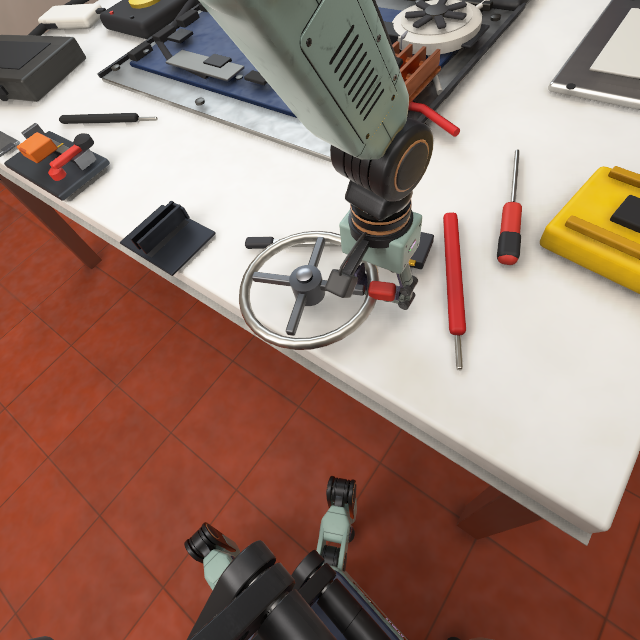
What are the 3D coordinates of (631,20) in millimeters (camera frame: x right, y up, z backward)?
(628, 604, -819)

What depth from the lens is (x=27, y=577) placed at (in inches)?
45.53

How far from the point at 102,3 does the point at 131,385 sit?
1.313 metres

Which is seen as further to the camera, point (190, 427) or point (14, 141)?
point (190, 427)

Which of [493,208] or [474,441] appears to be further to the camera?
[493,208]

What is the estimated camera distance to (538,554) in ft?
3.282

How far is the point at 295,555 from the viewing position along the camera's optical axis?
42.55 inches

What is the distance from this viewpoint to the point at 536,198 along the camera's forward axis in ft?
2.136

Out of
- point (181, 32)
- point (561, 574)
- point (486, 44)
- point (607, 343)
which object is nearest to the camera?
point (607, 343)

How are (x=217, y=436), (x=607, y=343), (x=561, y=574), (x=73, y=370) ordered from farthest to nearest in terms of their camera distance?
(x=73, y=370)
(x=217, y=436)
(x=561, y=574)
(x=607, y=343)

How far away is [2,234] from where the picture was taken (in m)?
1.984

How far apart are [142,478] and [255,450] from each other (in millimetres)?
361

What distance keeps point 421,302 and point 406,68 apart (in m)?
0.488

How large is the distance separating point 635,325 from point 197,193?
0.740 m

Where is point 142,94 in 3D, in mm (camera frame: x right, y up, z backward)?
(-441, 560, -1009)

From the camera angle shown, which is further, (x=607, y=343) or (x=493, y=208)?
(x=493, y=208)

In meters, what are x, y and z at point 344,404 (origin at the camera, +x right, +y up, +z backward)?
(0.077, -0.265, -1.274)

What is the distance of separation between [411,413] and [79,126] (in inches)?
40.62

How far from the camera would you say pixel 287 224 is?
0.707 m

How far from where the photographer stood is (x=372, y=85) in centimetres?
27.3

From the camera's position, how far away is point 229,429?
1290mm

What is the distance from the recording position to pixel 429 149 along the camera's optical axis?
36.0 cm

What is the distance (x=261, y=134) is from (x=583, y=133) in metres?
0.598
